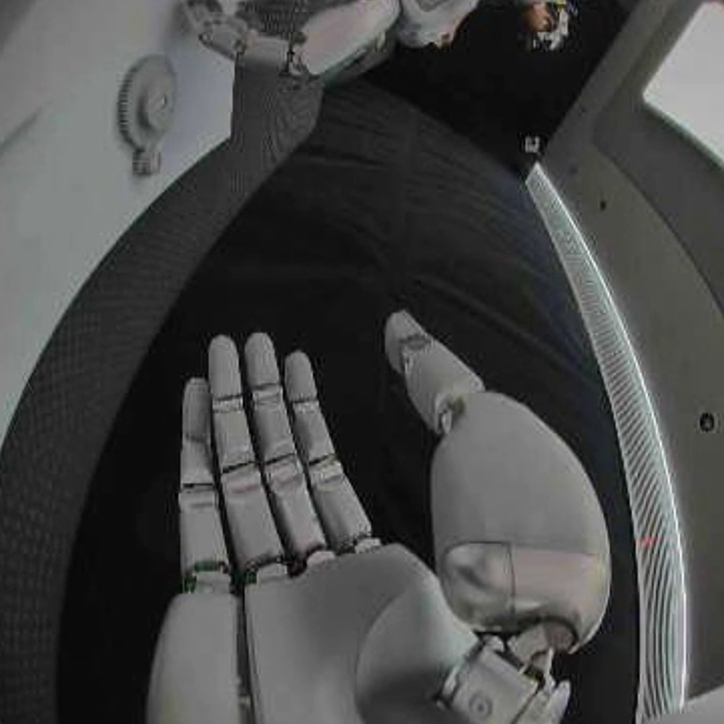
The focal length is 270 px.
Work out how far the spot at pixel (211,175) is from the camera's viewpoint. around 11.4 inches
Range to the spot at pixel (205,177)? around 10.9 inches
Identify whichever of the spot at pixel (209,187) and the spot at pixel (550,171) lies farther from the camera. the spot at pixel (550,171)
